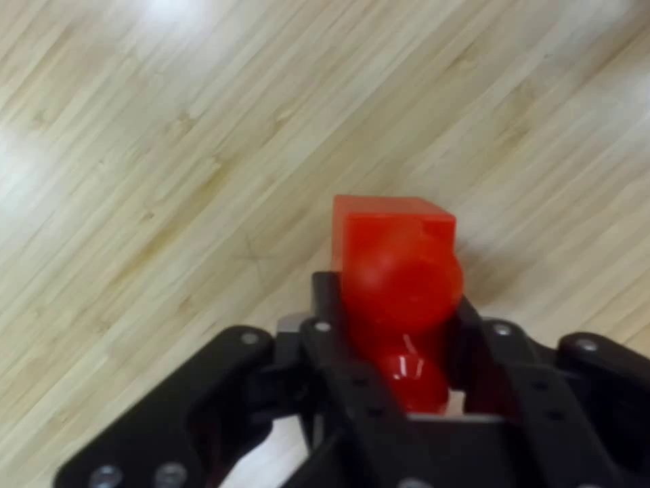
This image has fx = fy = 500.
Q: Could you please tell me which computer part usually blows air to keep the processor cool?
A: The cooling fan
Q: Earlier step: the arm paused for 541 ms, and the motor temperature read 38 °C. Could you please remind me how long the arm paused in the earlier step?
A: 541 ms
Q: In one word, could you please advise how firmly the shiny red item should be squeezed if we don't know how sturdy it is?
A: Gently
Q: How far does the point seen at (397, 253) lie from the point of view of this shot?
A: 136 millimeters
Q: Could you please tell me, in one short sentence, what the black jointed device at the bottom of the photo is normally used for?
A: It is normally used for grasping and holding objects.
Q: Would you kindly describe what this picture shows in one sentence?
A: A black mechanical gripper is at a glossy red, partly blocky and partly rounded object above a light wood-grain surface.
